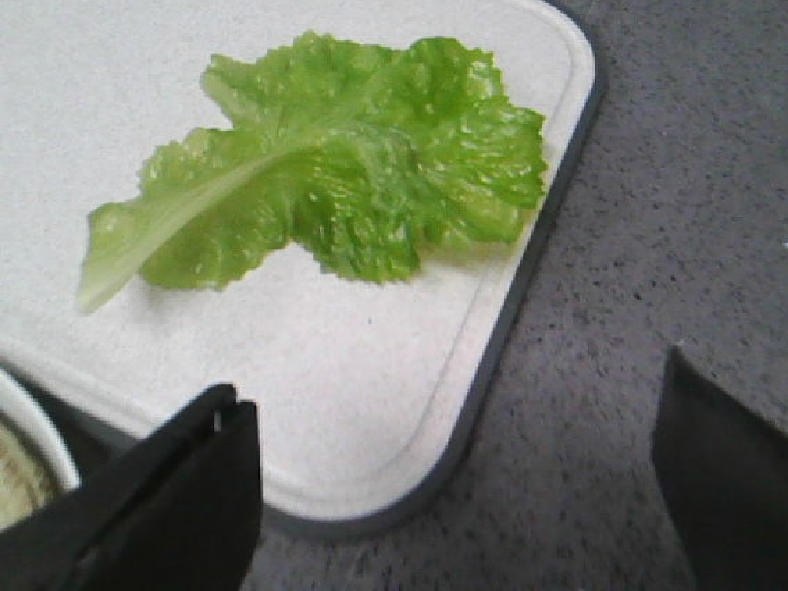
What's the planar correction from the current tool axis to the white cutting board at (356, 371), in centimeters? 3.1 left, 4.6 down
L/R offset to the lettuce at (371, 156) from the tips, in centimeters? 2.7 left
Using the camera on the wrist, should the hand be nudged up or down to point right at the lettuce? up
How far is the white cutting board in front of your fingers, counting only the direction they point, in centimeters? 9.3
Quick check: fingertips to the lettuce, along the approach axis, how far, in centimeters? 12.8
